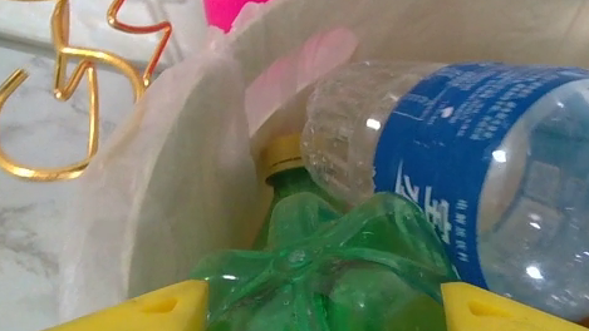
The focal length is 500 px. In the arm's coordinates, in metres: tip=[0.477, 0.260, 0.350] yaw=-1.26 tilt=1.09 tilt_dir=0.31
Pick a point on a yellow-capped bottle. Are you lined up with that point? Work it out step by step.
Yellow-capped bottle: pixel (283, 151)
Spot straight below the gripper: (323, 311)
Gap right in the image ≈ -0.018 m
Gap up in the image ≈ 0.089 m
Image right, in the arm's axes = (cos(yaw), sin(yaw)) = (cos(-1.26), sin(-1.26)) = (0.306, -0.952)
Image up, in the arm's axes = (-sin(yaw), cos(yaw)) = (0.952, 0.306)
Move = gap right * image right + gap up * image up = -0.018 * (0.306, -0.952) + 0.089 * (0.952, 0.306) = (0.079, 0.044) m
Goal = tip + move = (0.477, 0.260) + (0.079, 0.044) = (0.556, 0.304) m
Distance to move = sqrt(0.079^2 + 0.044^2) = 0.090 m
Lined up (within 0.02 m)? 0.090 >= 0.02, so no
